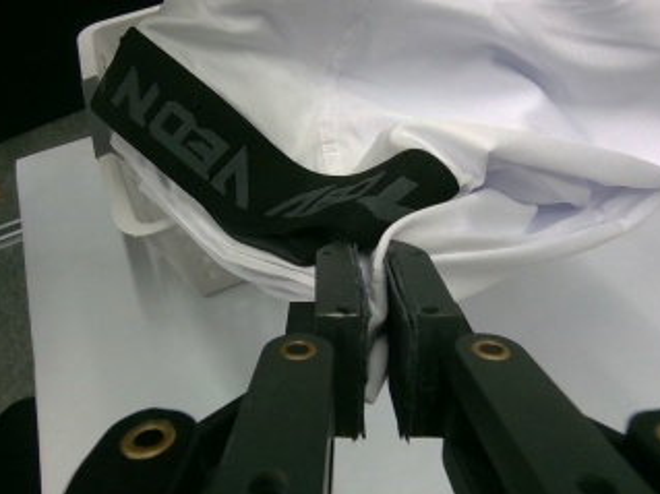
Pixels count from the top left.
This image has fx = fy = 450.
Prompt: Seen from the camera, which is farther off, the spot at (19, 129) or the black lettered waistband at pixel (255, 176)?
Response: the spot at (19, 129)

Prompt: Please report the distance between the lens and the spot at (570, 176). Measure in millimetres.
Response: approximately 137mm

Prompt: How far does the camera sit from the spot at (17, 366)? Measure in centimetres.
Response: approximately 96.8cm

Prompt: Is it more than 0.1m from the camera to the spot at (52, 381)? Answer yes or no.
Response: yes

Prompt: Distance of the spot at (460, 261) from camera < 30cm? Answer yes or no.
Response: yes

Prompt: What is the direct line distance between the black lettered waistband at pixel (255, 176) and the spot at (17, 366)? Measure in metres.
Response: approximately 1.081m

